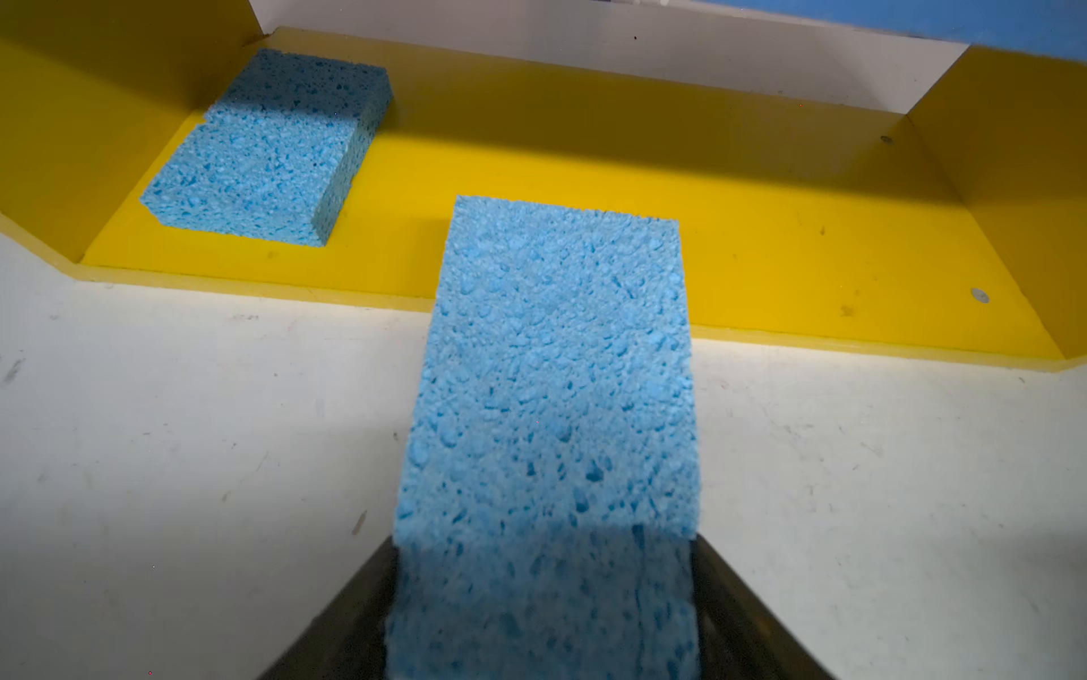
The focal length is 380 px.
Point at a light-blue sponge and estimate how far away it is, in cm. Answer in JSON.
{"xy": [549, 506], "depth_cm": 9.0}
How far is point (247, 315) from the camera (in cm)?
17.8
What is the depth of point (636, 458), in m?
0.096
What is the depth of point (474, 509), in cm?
8.9
